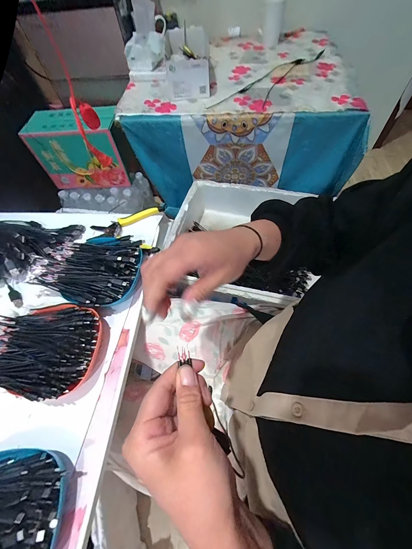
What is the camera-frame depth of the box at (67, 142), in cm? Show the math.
Opposite edges: (19, 132), (130, 185)
Actual span across the line of sight ≈ 49.1 cm
Span in the image = √((130 − 19)² + (185 − 132)²) = 123 px
Focal length ≈ 240 px
Distance = focal length × actual span ÷ span in the image = 240 × 49.1 ÷ 123 = 95.8 cm
